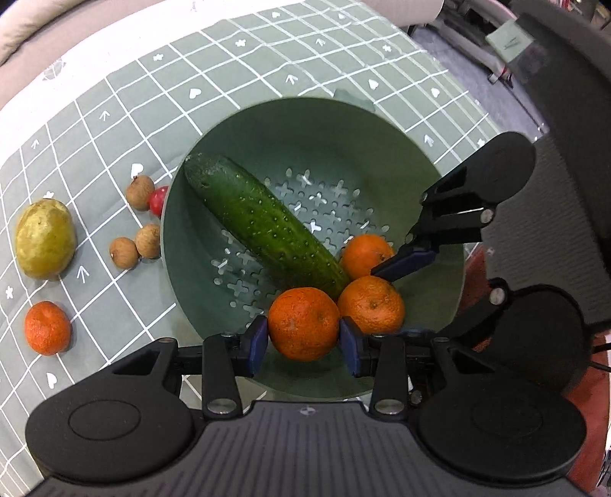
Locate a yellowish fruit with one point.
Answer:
(45, 239)

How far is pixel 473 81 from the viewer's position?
1.050 m

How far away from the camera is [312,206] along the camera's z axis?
246 mm

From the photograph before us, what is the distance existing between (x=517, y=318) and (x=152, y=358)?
0.130 m

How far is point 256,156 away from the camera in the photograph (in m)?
0.204

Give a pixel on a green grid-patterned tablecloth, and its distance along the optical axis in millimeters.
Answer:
(126,96), 238 millimeters

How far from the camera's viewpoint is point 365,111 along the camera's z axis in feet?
0.624

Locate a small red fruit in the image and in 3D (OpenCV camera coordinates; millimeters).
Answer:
(157, 201), at (-118, -42, 201)

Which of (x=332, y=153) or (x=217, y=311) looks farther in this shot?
(x=332, y=153)

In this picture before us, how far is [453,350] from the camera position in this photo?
84mm

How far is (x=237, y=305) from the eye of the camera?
0.211 metres

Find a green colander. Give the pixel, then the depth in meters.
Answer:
(382,126), 0.196 meters

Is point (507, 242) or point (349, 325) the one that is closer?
point (507, 242)

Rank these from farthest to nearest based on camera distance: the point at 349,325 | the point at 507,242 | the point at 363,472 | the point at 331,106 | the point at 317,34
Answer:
the point at 317,34
the point at 331,106
the point at 349,325
the point at 507,242
the point at 363,472

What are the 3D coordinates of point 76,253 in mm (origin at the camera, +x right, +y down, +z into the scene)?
(-205, 0, 193)

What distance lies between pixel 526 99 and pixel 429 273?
187.7 centimetres

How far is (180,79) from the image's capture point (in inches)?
10.01

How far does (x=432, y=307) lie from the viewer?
177 mm

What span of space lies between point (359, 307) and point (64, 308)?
247 mm

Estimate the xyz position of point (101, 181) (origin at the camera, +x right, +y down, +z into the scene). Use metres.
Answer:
(-0.194, -0.068, 0.212)

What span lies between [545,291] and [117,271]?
27.4 cm
